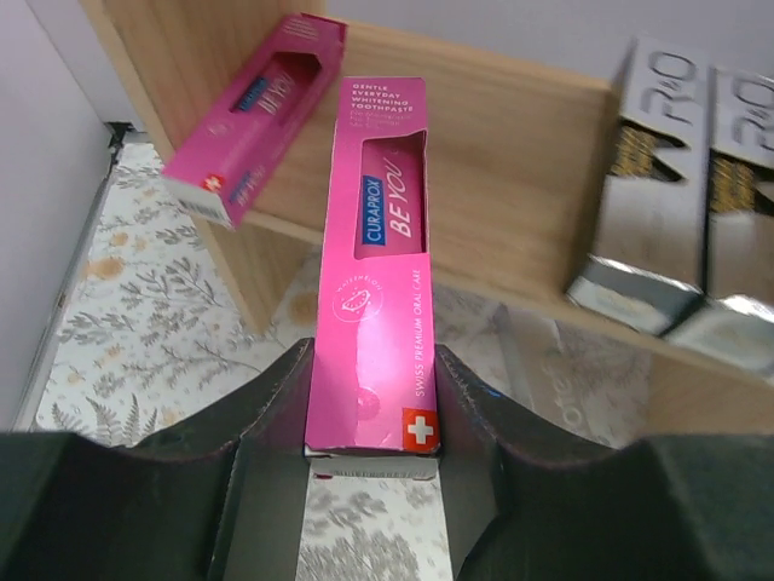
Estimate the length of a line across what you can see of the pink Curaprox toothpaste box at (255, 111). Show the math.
Real span ≈ 4.7 cm
Edges: (225, 91), (294, 136)
Apparent span = √((294 − 225)² + (136 − 91)²) = 82 px
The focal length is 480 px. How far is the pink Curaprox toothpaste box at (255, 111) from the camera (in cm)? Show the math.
Depth = focal length × real span ÷ apparent span = 480 × 4.7 ÷ 82 = 27.5 cm
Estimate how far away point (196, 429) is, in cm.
8.0
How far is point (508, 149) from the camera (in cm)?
30.5
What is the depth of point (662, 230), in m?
0.23
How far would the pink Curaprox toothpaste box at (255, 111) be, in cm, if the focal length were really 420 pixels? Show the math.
Depth = focal length × real span ÷ apparent span = 420 × 4.7 ÷ 82 = 24.1 cm
